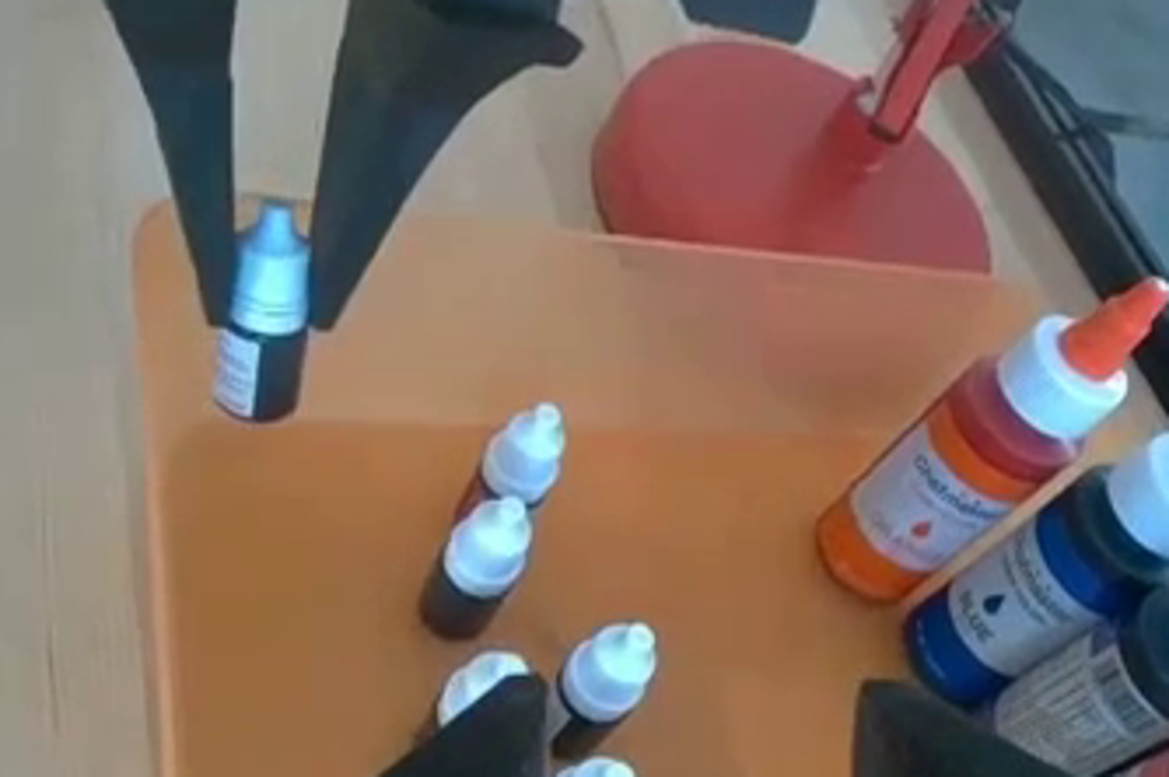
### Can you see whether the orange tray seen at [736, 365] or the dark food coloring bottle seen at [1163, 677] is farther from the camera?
orange tray

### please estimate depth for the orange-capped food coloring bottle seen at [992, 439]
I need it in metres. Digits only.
0.292

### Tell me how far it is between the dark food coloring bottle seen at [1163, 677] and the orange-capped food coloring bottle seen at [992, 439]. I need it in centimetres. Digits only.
7.1

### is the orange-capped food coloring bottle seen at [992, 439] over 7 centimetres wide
nope

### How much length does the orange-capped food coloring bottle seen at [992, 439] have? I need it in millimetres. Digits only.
117

